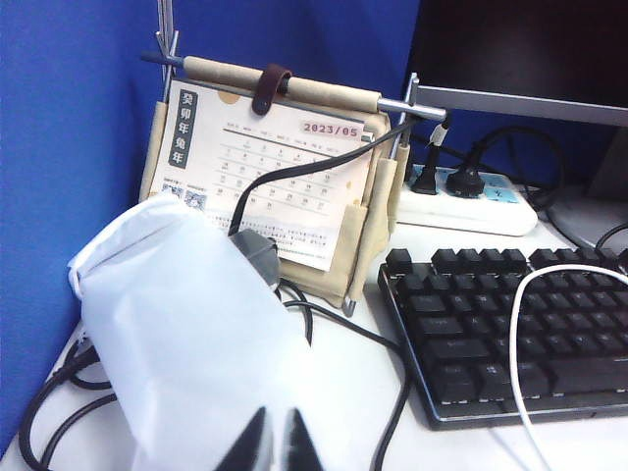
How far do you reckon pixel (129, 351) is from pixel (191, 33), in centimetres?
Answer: About 38.1 centimetres.
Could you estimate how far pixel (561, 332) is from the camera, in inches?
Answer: About 11.8 inches.
